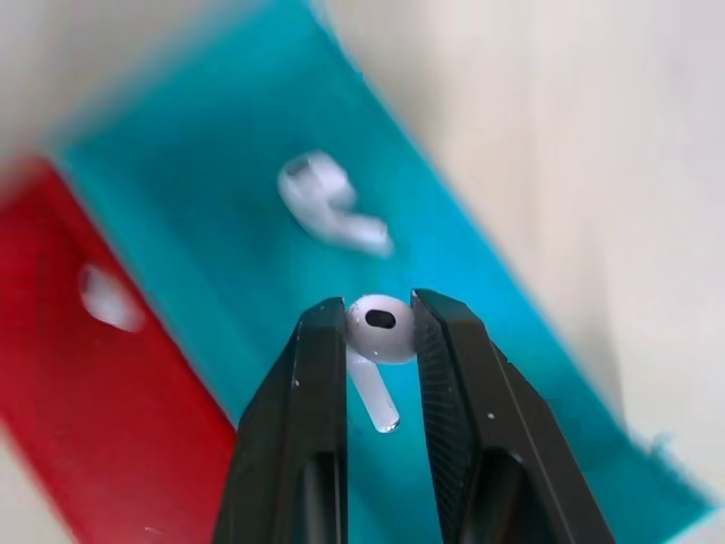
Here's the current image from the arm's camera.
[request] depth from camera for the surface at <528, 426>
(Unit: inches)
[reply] Looks like 2.4 in.
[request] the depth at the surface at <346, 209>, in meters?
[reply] Around 0.141 m.
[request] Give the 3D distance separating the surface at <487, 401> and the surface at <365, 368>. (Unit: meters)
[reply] 0.045 m or so.
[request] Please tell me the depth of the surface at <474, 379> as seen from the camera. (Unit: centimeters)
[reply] Around 6.5 cm.
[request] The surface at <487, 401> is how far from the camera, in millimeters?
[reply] 63 mm.
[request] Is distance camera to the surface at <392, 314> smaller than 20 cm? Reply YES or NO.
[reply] YES
